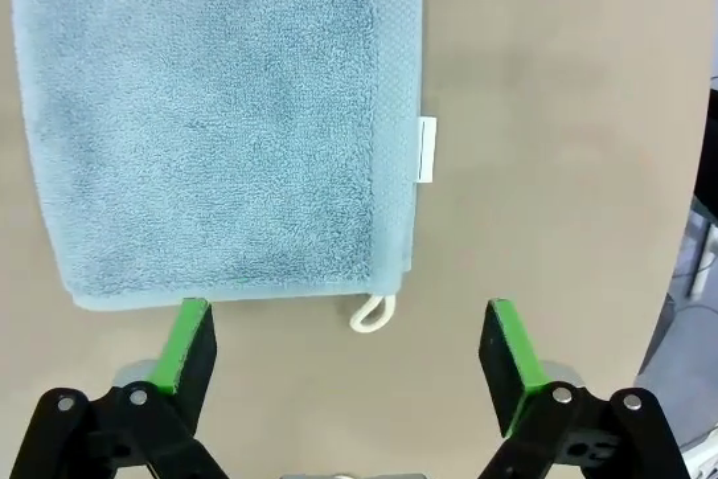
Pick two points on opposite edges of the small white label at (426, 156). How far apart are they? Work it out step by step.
Real size ≈ 3.1 cm
Edge pixels: (425, 183), (428, 117)
Size in pixels = √((428 - 425)² + (183 - 117)²) = 66 px
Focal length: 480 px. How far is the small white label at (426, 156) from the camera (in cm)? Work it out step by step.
Depth = focal length × real size / size in pixels = 480 × 3.1 / 66 = 22.5 cm
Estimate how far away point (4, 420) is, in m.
0.24
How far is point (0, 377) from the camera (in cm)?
22.8
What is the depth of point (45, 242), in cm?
20.4
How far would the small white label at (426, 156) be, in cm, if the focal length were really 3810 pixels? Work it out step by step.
Depth = focal length × real size / size in pixels = 3810 × 3.1 / 66 = 179.0 cm
